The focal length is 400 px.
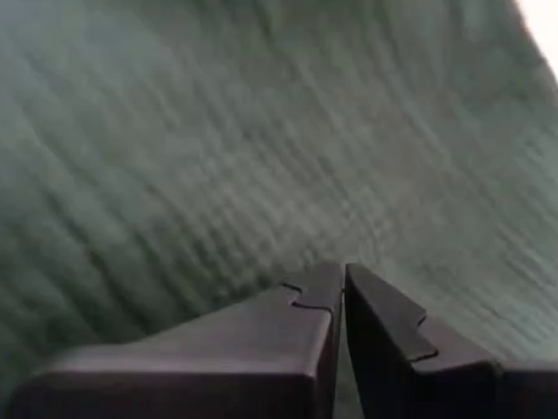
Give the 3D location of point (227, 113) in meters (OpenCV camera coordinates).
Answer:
(-0.014, -0.027, 0.112)

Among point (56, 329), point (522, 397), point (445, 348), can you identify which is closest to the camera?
point (522, 397)

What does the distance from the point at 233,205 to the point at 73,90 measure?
46 mm

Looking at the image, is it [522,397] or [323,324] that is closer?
[522,397]

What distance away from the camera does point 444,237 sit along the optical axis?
0.14 metres

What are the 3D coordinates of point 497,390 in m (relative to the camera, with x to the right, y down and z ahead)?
(0.019, 0.016, 0.034)

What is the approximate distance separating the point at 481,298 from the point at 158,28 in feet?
0.44

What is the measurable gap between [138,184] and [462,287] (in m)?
0.11

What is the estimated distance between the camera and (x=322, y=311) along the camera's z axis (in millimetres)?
75

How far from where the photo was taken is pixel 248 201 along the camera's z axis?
111 mm

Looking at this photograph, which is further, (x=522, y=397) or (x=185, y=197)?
(x=185, y=197)

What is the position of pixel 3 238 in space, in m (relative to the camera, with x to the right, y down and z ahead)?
(-0.057, 0.006, 0.085)

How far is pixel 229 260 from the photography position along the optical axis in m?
0.11

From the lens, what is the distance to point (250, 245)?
10.9cm

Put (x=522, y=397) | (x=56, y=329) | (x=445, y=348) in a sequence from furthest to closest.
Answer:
(x=56, y=329), (x=445, y=348), (x=522, y=397)

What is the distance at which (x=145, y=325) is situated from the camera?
0.10 m

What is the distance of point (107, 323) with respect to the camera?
9.2cm

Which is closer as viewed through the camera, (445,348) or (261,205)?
(445,348)

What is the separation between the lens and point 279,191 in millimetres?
117

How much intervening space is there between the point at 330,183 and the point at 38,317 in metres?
0.08

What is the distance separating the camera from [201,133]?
0.11 m
